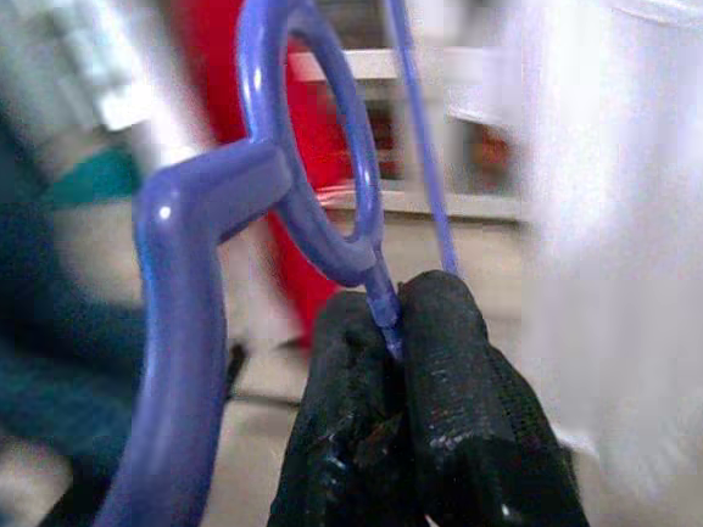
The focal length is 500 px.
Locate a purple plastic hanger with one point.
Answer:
(194,334)

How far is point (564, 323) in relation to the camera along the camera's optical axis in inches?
25.36

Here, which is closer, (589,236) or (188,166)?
(188,166)

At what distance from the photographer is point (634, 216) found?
20.41 inches

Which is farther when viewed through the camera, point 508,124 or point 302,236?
point 508,124

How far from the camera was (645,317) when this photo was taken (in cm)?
54.1

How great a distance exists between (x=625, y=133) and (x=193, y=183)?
21.64 inches

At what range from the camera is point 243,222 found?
65 millimetres

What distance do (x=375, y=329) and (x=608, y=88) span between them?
1.771ft

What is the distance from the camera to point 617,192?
0.53 m

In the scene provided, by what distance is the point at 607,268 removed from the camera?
567mm

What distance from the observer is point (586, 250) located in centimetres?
58.2

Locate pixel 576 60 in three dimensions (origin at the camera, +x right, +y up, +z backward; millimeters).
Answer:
(248, 224, -530)

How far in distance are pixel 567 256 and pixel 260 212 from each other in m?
0.61

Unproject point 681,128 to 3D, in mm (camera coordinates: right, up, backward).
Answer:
(312, 128, -453)

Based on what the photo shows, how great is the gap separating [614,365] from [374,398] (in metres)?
0.63

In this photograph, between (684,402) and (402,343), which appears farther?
(684,402)

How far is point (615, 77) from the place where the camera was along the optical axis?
0.49m
